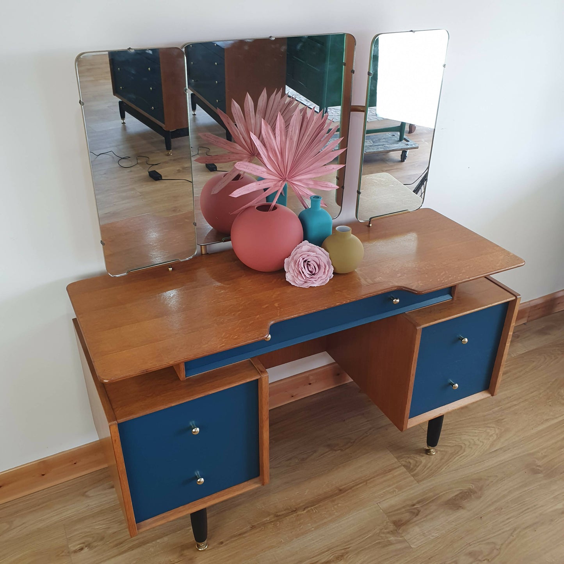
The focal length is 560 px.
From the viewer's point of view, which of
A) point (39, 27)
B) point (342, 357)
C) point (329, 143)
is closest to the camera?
point (39, 27)

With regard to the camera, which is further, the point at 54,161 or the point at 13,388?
the point at 13,388

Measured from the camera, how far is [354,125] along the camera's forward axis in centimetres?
165

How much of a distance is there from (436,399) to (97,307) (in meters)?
1.01

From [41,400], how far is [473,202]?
5.25 feet

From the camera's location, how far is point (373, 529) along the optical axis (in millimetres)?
1620

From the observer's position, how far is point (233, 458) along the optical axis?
141 cm

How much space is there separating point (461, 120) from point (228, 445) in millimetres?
1270

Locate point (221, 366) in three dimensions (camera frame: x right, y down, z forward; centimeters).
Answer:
(-14, 20, 130)

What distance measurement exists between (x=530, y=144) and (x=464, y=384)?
95cm

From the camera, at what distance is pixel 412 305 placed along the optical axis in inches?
59.6

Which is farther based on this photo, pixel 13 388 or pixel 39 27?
pixel 13 388

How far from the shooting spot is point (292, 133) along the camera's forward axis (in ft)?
4.42

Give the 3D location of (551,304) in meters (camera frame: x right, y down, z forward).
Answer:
(1.23, 0.10, 2.57)

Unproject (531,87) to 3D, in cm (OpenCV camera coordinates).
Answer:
(85, -66, 192)

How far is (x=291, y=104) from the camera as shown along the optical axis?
4.75 feet

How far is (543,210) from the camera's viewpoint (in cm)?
227

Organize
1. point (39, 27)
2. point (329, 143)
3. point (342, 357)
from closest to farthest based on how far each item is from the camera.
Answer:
point (39, 27), point (329, 143), point (342, 357)

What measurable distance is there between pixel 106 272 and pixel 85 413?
0.50 meters

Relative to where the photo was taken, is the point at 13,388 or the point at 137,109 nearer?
the point at 137,109

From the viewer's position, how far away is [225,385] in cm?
128

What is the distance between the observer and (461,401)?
1741 mm

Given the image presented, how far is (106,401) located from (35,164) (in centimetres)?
57
